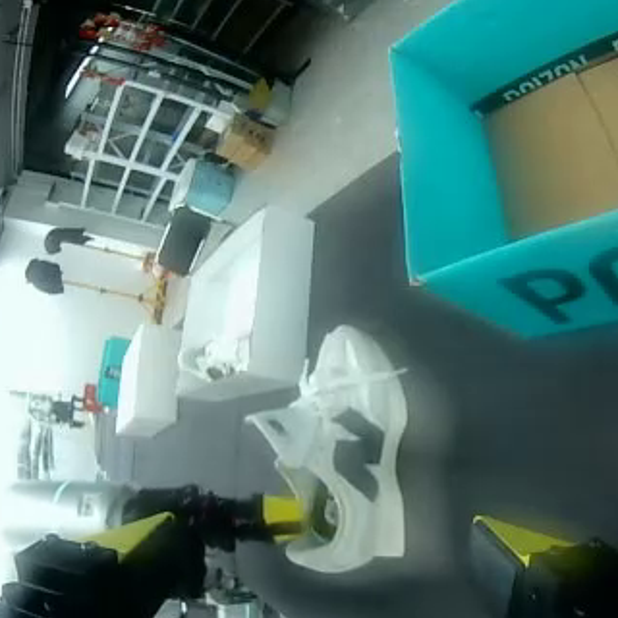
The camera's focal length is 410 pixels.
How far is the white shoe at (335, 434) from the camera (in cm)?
46.3
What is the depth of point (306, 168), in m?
2.430
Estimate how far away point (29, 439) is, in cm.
141.6
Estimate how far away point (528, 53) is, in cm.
28.5
